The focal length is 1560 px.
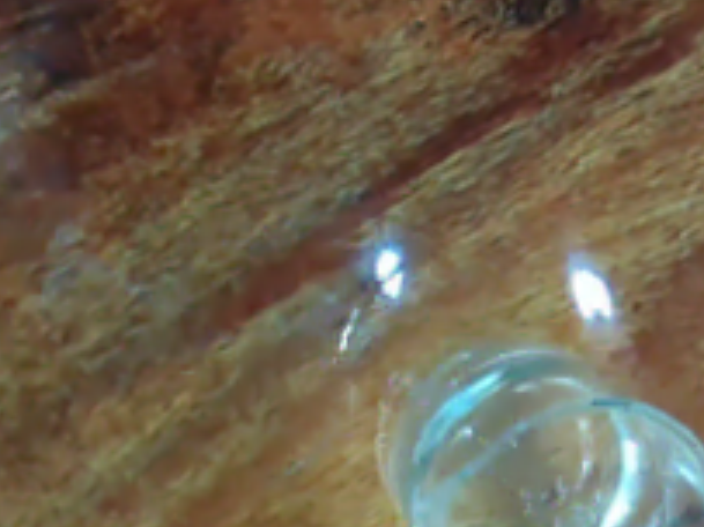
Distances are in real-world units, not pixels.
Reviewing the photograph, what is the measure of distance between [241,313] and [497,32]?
12.5 centimetres

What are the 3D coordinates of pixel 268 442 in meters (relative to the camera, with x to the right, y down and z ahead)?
(-0.027, 0.059, 0.531)

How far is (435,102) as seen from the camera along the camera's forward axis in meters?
0.521

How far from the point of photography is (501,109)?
52.5cm

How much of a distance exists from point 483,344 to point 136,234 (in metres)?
0.121

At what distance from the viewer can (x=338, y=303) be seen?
0.526 meters

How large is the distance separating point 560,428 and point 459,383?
0.038 meters

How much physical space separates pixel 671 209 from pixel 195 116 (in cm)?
16.5

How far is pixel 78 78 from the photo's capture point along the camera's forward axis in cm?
50.3

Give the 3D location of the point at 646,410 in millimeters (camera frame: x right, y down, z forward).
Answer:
(102, 52, 539)

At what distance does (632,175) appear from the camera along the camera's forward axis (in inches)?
21.08

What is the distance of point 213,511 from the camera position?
532 mm

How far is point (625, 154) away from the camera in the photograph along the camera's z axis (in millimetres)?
534

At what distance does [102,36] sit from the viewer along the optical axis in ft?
1.646

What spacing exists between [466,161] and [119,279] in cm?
11.8

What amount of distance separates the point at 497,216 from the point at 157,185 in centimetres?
11.2

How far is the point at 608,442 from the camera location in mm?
525

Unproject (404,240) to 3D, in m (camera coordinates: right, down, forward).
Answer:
(0.017, -0.007, 0.527)
